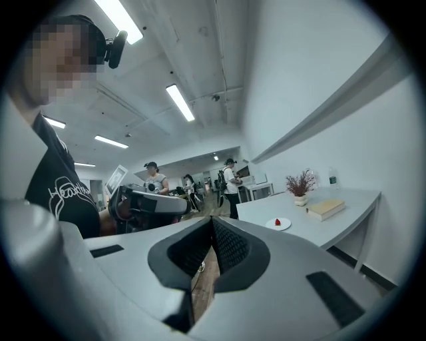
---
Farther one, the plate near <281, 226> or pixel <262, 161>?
pixel <262, 161>
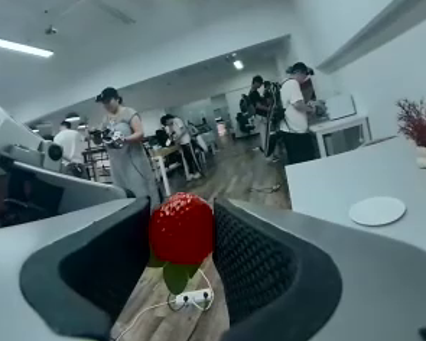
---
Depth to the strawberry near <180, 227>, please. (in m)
0.10 m
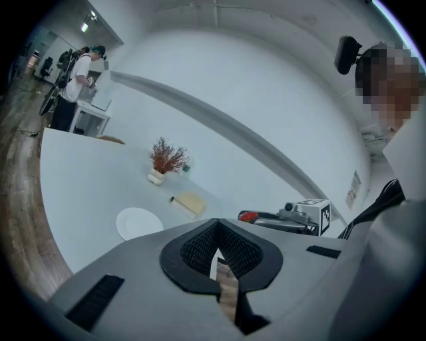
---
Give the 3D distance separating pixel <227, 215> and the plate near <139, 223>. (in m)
0.91 m
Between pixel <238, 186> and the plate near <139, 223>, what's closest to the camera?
the plate near <139, 223>
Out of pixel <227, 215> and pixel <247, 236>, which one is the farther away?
pixel <227, 215>
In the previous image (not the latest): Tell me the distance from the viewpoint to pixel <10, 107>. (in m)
4.50 m
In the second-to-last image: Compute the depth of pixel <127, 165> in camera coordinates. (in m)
2.05 m
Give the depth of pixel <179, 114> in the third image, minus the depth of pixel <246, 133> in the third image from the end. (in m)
-1.87 m
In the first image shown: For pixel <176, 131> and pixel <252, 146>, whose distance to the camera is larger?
pixel <176, 131>
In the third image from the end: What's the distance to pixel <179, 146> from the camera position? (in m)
3.75 m
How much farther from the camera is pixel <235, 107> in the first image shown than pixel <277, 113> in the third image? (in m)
1.92 m
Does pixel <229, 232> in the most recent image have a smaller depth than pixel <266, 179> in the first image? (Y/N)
Y
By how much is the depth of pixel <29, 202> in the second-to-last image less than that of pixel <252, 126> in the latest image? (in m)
0.66 m
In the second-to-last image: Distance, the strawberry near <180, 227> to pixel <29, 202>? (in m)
0.15 m
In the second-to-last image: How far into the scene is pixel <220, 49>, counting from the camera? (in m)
3.14 m
